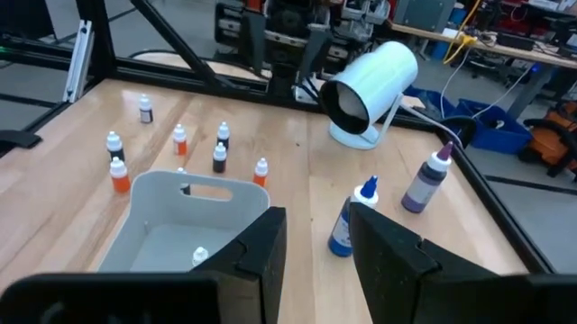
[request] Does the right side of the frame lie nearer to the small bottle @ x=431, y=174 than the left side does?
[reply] yes
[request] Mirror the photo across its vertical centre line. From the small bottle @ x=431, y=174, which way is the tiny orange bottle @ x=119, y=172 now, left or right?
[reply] right
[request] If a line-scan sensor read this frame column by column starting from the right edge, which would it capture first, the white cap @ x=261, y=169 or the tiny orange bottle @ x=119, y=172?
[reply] the white cap
